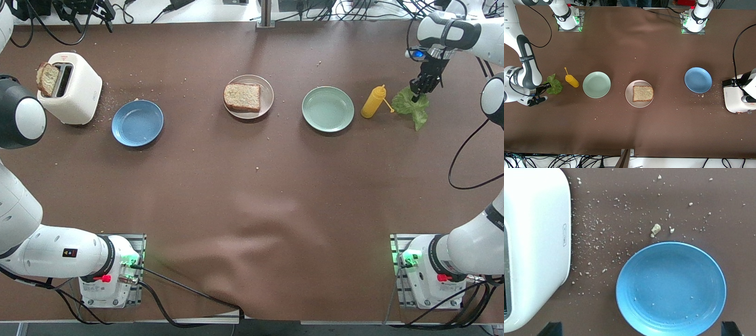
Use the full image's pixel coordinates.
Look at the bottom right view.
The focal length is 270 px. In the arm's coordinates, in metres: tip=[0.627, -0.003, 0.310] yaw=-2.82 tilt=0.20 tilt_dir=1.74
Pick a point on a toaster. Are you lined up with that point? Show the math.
Toaster: at (525, 236)
Spot straight below the gripper: (659, 210)
Gap right in the image ≈ -0.157 m
Gap up in the image ≈ 0.005 m, ignoring height (the point only appears below the landing spot because of the viewpoint)
Image right, in the arm's axes = (cos(yaw), sin(yaw)) = (cos(-2.82), sin(-2.82)) = (-0.949, -0.316)
Image up, in the arm's axes = (-sin(yaw), cos(yaw)) = (0.316, -0.949)
Move = gap right × image right + gap up × image up = -0.157 × (-0.949, -0.316) + 0.005 × (0.316, -0.949) = (0.151, 0.045) m
New position = tip + move = (0.627, -0.003) + (0.151, 0.045) = (0.778, 0.042) m
Distance to move = √(0.151² + 0.045²) = 0.158 m
Lined up (within 0.02 m)? 0.158 ≥ 0.02, so no
